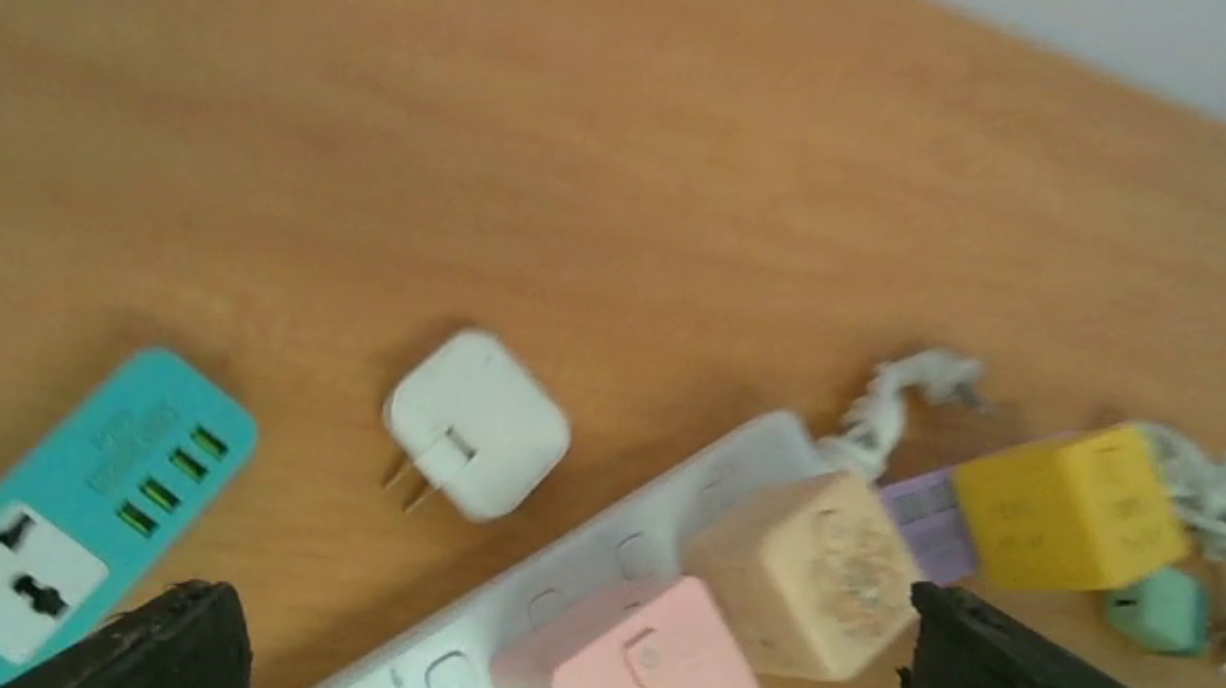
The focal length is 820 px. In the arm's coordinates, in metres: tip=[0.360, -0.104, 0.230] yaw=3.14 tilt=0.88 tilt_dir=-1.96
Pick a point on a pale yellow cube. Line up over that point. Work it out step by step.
Pale yellow cube: at (808, 567)
Spot straight below the gripper: (308, 627)
Offset right in the image ~ 0.147 m
Offset up in the image ~ 0.021 m
Image right, in the arm's axes = (cos(yaw), sin(yaw)) = (cos(3.14), sin(3.14)) = (-1.000, 0.002)
Image up, in the arm's axes = (-sin(yaw), cos(yaw)) = (-0.002, -1.000)
Move = offset right * image right + offset up * image up = 0.147 * (-1.000, 0.002) + 0.021 * (-0.002, -1.000) = (-0.147, -0.021) m
Goal = tip + move = (0.360, -0.104) + (-0.147, -0.021) = (0.213, -0.125) m
Distance to move = sqrt((-0.147)**2 + (-0.021)**2) = 0.148 m
Lined up already (within 0.02 m)? 0.148 >= 0.02, so no
